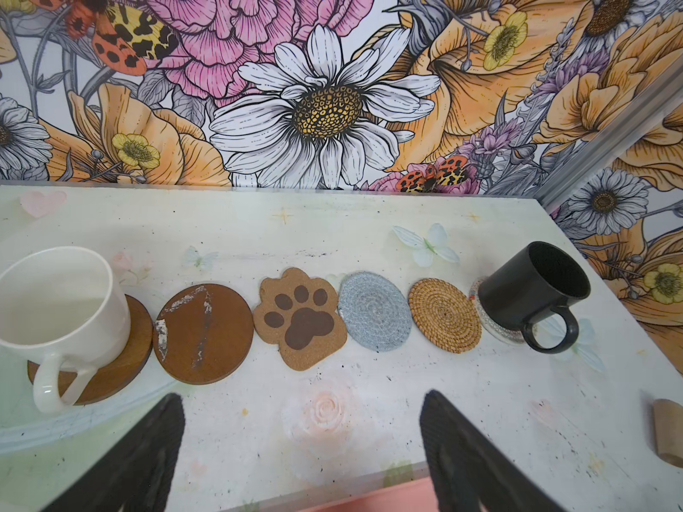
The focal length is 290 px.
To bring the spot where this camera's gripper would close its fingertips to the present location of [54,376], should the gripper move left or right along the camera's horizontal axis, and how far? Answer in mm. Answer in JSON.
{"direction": "left", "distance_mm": 188}

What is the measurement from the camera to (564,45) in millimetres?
452

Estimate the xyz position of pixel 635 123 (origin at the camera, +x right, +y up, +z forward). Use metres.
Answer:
(0.526, 0.225, 0.592)

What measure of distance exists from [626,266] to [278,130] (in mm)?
698

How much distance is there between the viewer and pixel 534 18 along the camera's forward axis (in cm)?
40.9

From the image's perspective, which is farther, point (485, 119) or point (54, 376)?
point (485, 119)

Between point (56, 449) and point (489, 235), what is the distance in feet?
2.172

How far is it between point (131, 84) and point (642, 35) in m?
0.724

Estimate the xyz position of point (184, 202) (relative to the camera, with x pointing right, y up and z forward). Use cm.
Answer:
(-24.3, 7.7, 41.3)

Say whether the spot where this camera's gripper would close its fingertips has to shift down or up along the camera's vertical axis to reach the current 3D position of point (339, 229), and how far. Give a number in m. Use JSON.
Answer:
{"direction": "up", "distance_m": 0.090}

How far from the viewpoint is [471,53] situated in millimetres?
421

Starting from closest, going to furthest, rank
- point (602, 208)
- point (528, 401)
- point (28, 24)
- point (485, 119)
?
point (28, 24) → point (528, 401) → point (485, 119) → point (602, 208)

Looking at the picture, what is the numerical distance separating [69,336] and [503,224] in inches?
26.69

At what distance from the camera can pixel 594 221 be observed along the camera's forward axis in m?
0.673

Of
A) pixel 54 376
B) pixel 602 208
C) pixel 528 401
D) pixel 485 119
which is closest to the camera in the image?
pixel 54 376

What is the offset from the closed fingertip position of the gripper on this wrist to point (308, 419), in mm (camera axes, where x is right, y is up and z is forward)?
(-24, -115, 216)

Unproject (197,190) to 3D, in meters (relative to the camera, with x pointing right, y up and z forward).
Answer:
(-0.233, 0.099, 0.434)

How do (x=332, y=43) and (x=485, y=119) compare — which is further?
(x=485, y=119)

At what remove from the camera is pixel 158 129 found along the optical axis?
1.225ft

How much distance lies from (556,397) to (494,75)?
431 mm

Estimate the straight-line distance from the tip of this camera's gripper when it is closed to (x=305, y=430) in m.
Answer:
0.244

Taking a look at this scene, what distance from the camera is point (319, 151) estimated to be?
18.82 inches

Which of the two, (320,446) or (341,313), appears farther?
(341,313)

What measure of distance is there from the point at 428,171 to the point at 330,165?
20.5 centimetres

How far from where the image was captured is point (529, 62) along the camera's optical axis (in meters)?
0.459

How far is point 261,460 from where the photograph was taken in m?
0.277

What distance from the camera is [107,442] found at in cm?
24.4
